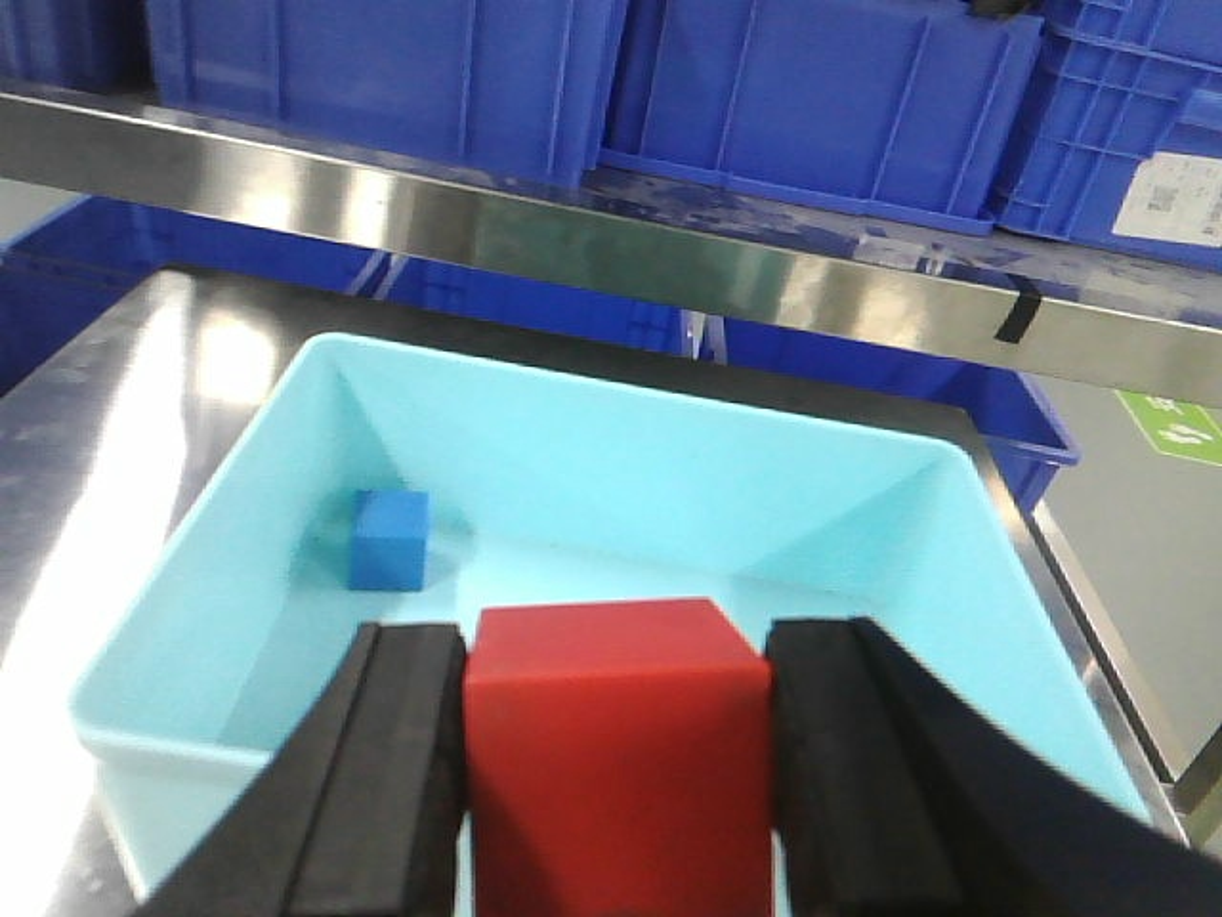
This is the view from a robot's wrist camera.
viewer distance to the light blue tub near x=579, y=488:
47.2 centimetres
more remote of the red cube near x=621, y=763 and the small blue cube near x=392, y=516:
The small blue cube
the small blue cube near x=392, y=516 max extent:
4.6 centimetres
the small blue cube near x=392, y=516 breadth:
3.2 centimetres
